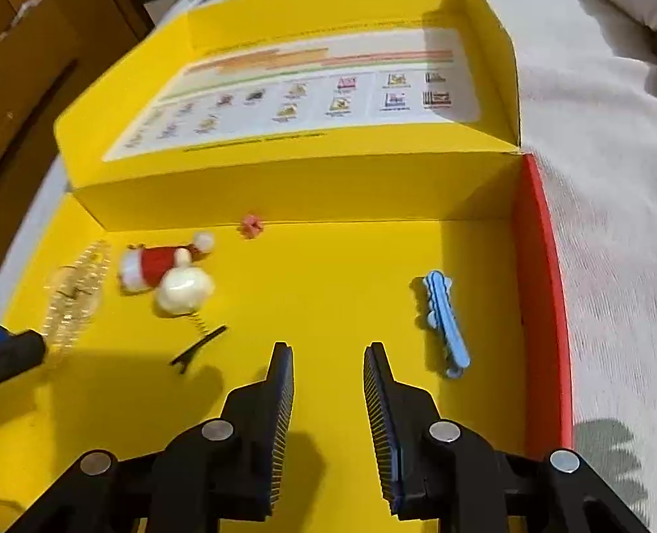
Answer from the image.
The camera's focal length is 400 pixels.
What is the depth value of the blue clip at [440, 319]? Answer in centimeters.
19.1 centimeters.
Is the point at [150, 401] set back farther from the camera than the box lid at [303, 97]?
Nope.
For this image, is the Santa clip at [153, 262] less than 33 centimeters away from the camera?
Yep.
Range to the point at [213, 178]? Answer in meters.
0.243 meters.
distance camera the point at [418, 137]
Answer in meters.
0.209 meters.
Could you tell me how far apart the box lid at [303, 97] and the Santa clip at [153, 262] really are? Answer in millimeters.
151 millimeters.
